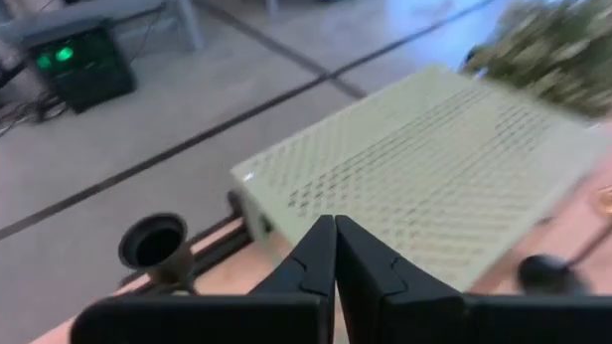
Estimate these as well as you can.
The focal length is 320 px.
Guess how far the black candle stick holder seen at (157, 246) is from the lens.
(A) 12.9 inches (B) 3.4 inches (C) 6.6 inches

(C) 6.6 inches

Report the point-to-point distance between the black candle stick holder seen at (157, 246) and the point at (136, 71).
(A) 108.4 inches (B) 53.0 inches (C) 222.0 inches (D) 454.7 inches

(A) 108.4 inches

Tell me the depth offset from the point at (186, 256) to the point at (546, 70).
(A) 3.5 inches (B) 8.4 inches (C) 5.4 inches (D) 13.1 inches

(B) 8.4 inches

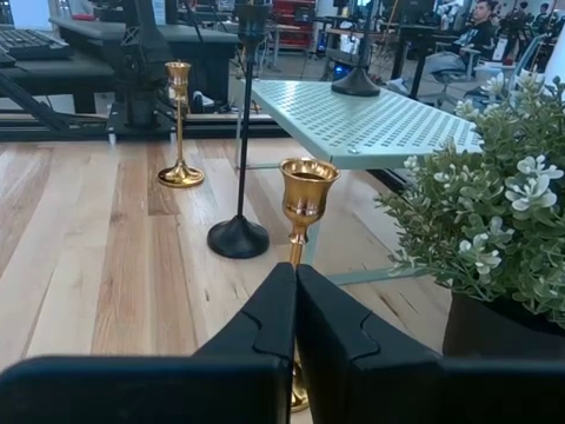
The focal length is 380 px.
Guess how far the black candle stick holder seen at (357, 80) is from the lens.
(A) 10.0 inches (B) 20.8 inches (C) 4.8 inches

(B) 20.8 inches

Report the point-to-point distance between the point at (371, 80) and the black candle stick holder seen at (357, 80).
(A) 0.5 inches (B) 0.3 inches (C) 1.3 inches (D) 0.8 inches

(C) 1.3 inches

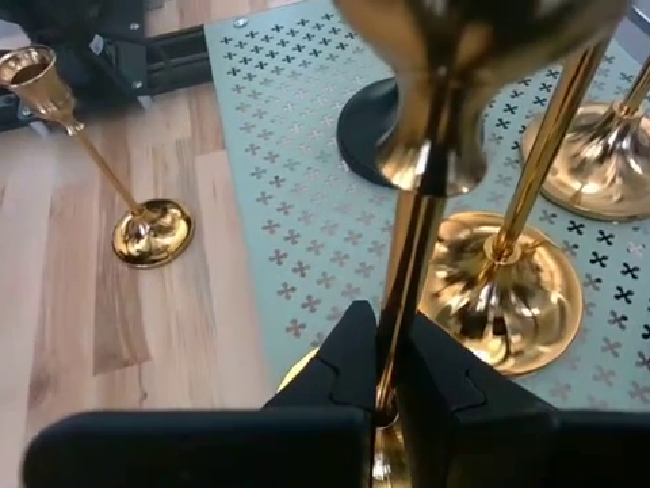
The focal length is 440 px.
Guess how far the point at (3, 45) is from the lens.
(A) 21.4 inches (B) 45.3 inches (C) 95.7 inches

(A) 21.4 inches

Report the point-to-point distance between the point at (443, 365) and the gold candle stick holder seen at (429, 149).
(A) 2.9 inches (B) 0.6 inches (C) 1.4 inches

(C) 1.4 inches

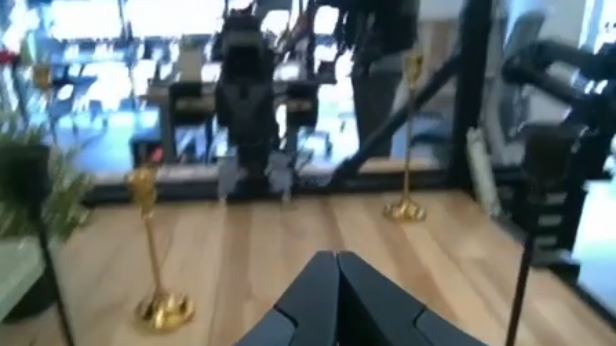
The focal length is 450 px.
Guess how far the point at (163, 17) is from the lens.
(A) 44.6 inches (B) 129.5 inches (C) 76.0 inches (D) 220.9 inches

(B) 129.5 inches

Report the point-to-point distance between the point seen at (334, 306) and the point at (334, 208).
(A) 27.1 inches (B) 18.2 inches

(A) 27.1 inches

